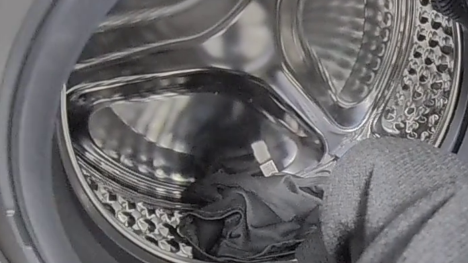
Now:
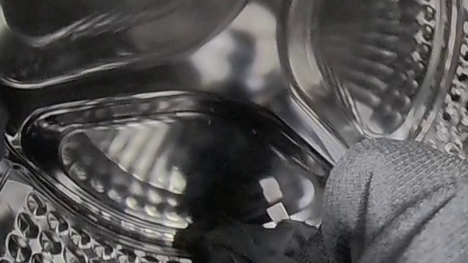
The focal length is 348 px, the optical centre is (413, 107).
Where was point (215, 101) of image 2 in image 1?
[222, 76]
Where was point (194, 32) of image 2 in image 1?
[206, 23]
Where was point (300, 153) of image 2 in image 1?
[286, 116]
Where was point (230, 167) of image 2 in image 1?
[231, 131]
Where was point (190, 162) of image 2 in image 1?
[198, 128]
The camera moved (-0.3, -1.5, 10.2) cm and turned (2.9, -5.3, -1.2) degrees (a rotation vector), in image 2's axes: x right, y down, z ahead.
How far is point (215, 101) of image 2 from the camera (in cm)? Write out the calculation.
In image 1: (222, 76)
Lens distortion: too large to triangulate
Depth by eye ≈ 31.9 cm
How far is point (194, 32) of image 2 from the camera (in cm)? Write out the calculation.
In image 1: (206, 23)
Lens distortion: too large to triangulate
Depth by eye ≈ 27.5 cm
